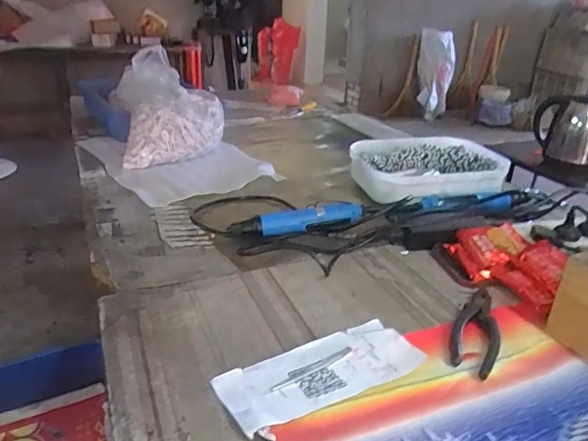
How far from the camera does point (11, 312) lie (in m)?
1.662

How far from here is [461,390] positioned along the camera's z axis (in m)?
0.470

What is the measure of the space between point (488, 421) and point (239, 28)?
262.1cm

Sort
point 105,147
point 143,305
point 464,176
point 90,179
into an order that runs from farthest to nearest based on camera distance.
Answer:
point 105,147 → point 90,179 → point 464,176 → point 143,305

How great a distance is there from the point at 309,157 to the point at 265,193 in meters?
0.363

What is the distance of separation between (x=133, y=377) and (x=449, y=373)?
317 millimetres

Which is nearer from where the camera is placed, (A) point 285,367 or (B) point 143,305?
(A) point 285,367

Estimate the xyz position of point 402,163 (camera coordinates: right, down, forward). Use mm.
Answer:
(205, -107, 903)

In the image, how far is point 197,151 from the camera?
3.442ft

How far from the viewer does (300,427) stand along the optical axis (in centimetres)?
41.4

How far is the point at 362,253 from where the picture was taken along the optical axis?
701 millimetres

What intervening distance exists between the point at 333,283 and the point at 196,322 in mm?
189

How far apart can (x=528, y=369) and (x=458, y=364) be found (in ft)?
0.245

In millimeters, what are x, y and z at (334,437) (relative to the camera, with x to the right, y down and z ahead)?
(35, 185, 410)

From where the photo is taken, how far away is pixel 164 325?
540 millimetres

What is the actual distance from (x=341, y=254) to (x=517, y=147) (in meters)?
1.331

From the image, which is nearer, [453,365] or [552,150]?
[453,365]

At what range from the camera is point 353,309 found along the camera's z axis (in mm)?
589

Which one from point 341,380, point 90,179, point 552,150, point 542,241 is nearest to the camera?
point 341,380

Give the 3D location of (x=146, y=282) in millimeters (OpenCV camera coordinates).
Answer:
(-190, 80, 614)

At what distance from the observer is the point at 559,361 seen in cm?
51.5

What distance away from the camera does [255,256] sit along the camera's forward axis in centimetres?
68.6
